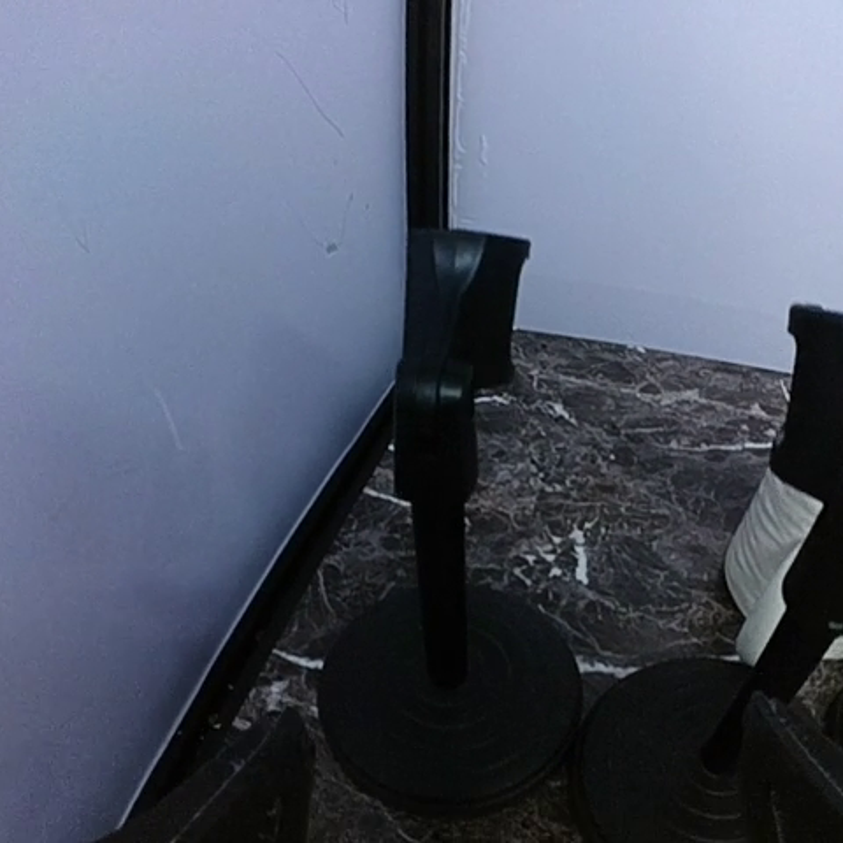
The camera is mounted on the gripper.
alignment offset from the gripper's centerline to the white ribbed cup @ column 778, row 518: right: 0.12 metres; down: 0.05 metres
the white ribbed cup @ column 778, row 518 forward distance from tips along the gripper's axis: 0.15 metres
